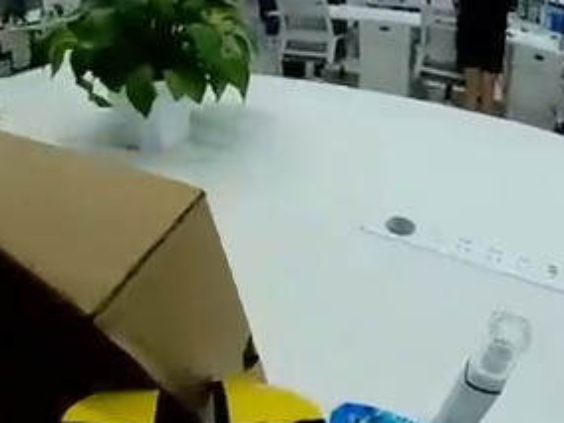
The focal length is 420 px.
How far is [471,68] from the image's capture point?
2444 mm

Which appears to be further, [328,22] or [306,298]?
[328,22]

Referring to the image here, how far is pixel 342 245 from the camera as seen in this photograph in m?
0.485

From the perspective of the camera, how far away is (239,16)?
66.3cm

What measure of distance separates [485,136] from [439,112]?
14.8 cm

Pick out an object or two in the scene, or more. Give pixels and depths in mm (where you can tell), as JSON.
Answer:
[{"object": "lid", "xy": [62, 215]}, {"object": "slim white spray bottle", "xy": [475, 374], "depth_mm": 226}, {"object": "box", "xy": [12, 374], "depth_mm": 228}]

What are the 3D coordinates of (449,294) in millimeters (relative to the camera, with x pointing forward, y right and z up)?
(414, 181, -87)

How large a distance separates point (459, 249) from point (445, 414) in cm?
26.8

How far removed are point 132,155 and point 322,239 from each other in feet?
1.276

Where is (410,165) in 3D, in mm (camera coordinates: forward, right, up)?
(670, 215, 73)

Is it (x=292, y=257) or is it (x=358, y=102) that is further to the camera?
(x=358, y=102)

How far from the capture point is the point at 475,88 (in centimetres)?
249.4

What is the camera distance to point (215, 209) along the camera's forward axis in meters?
0.549

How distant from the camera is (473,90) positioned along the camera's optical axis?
2.504m

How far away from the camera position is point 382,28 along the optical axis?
2.823m

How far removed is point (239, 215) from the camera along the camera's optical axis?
1.757ft

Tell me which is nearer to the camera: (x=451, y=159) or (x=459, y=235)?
(x=459, y=235)

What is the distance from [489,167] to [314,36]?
9.207ft
